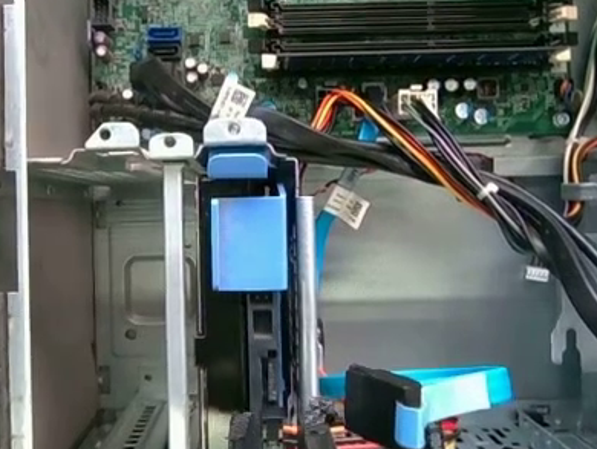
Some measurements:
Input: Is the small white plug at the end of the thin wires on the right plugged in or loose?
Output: Loose, not plugged in
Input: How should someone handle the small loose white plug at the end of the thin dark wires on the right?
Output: Hold it by its plastic housing rather than pulling on the thin wires.
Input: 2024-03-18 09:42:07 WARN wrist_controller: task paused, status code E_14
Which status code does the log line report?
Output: E_14
Input: Find the distance between the point located at (250, 287) and the camera. I need it in cm.
Output: Approximately 16.9 cm.
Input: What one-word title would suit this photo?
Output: Hardware
Input: Range to the spot at pixel (478, 399)? I need it in cm.
Output: Approximately 14.1 cm.
